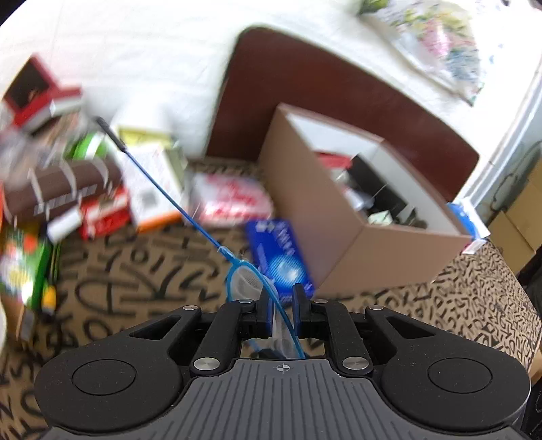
Question: Which is nearer to us in this shot, point [305, 377] or point [465, 209]?
(1) point [465, 209] (2) point [305, 377]
Answer: 2

Question: depth check: point [122, 127] beyond point [165, 351]?
(1) No (2) Yes
Answer: 2

Question: Calculate the distance from point [165, 351] to point [122, 127].
(1) 2.71 metres (2) 0.33 metres (3) 0.66 metres (4) 1.34 metres
Answer: 2

Question: how far between point [305, 377] and point [97, 55]
(1) 0.26 metres (2) 0.14 metres (3) 0.08 metres (4) 0.47 metres
Answer: 4

Question: Camera distance of point [97, 55]?
(1) 0.48 metres (2) 0.93 metres (3) 0.24 metres
Answer: 3

Question: So how far away from us is point [197, 101] in this picture?
(1) 0.37 metres (2) 0.79 metres
Answer: 1

Question: Now find how far point [197, 101] is from point [414, 179].
(1) 0.75 metres (2) 0.42 metres (3) 0.24 metres
Answer: 2

